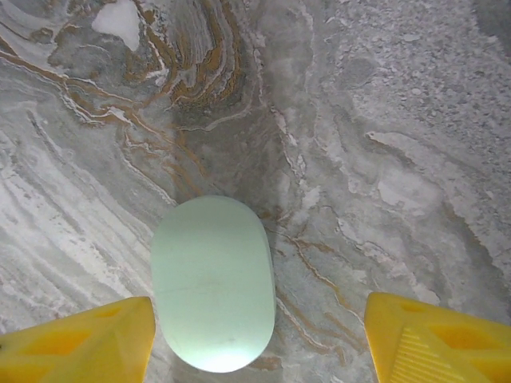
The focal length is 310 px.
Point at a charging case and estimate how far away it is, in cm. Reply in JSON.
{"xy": [213, 282], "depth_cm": 9.9}
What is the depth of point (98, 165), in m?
0.129
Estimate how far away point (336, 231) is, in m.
0.123
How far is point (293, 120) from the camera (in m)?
0.123
